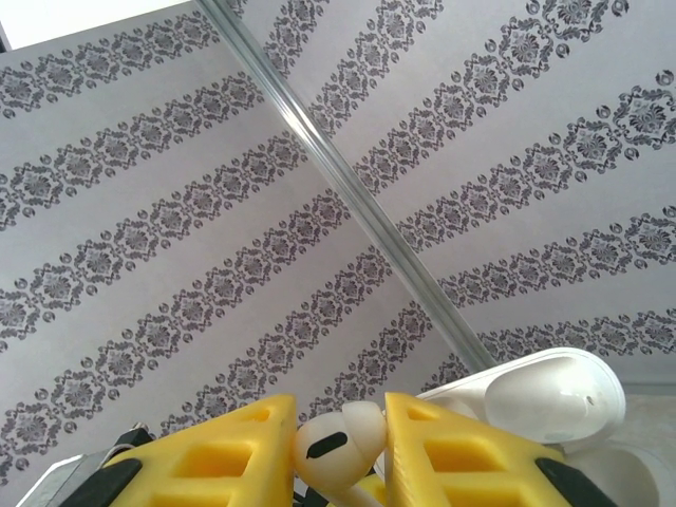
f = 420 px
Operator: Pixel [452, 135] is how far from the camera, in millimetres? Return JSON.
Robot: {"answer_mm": 598}
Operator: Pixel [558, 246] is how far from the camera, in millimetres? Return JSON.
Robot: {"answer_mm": 580}
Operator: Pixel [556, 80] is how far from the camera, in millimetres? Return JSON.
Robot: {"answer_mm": 463}
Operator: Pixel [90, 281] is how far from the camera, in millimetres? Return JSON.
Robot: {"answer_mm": 580}
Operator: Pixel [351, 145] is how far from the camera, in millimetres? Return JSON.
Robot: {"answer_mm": 754}
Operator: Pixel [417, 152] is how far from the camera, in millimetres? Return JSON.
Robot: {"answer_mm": 658}
